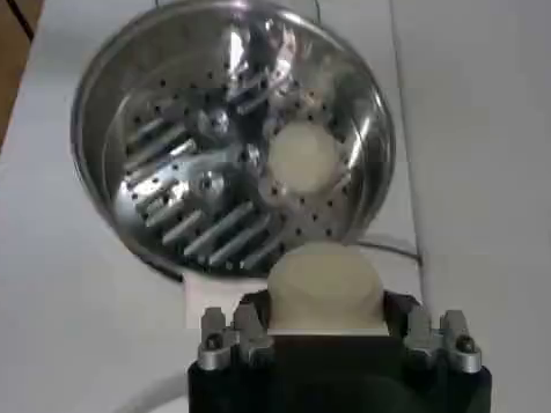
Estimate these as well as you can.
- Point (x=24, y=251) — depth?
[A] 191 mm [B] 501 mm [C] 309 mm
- [B] 501 mm
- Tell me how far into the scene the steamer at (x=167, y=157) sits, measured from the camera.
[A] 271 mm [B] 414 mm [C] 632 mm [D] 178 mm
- [B] 414 mm
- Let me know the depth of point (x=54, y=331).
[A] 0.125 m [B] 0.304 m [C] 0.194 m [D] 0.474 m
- [D] 0.474 m
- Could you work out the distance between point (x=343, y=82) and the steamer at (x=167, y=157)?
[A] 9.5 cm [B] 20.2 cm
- [B] 20.2 cm
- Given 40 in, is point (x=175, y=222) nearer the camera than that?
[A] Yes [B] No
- [A] Yes
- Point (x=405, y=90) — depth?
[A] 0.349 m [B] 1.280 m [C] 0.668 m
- [C] 0.668 m
